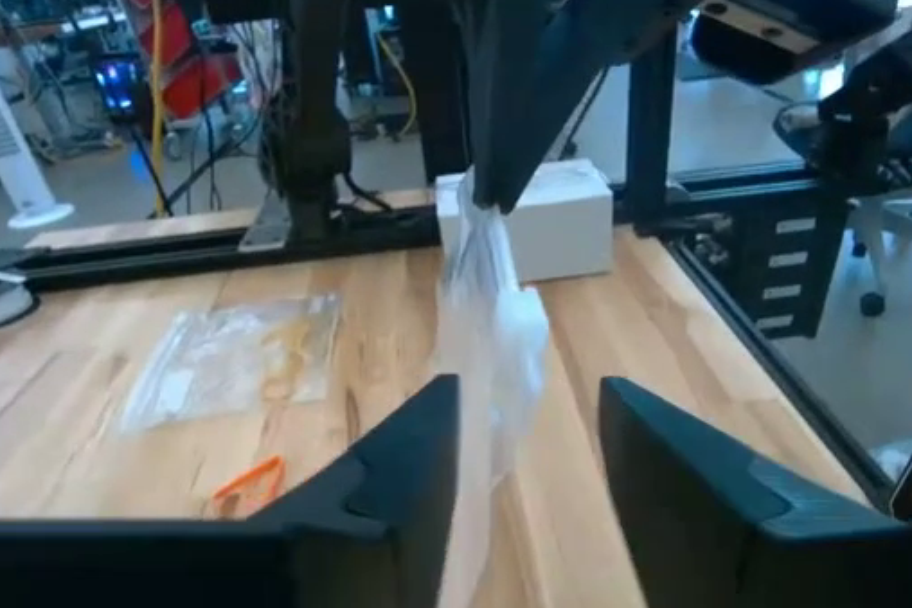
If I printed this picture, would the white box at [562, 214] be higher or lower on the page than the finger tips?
higher
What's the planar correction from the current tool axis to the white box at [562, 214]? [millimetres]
60 millimetres right, 47 millimetres down
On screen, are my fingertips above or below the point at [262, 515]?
above
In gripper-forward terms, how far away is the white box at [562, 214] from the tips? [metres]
roughly 0.419 metres
